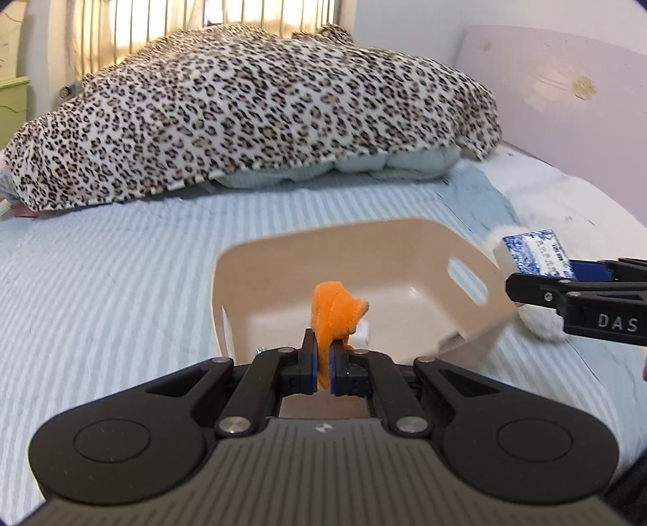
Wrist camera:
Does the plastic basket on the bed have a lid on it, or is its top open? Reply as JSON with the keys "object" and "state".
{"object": "plastic basket", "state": "open top, no lid"}
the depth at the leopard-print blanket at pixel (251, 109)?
Around 57.3 centimeters.
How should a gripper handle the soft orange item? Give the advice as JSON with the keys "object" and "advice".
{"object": "soft orange item", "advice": "Hold it with a light but steady squeeze, since it is soft and squashes easily, and let go only once it is over the place where it should land."}
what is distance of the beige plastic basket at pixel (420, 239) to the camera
Estimated at 40.4 centimeters.
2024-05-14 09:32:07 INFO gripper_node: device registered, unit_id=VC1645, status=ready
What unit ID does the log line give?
The log line gives the unit ID as VC1645.
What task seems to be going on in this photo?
A gripper seems to be moving a soft orange item into or out of a beige basket on a bed.
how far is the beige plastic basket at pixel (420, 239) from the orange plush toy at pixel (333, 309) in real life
Roughly 30.5 centimeters in a straight line.
